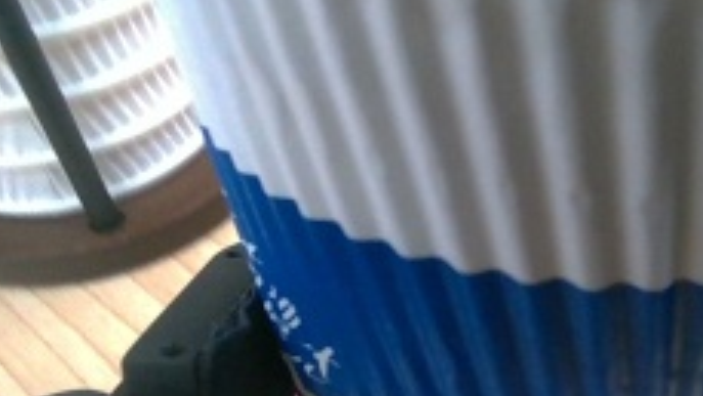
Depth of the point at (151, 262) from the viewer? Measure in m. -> roughly 0.180 meters
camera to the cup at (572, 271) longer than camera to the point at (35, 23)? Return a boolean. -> false
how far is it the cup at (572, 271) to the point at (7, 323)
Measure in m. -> roughly 0.164 meters
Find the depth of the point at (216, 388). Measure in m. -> roughly 0.071 meters
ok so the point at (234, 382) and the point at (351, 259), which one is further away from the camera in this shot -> the point at (234, 382)
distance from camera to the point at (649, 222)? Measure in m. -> roughly 0.043 meters
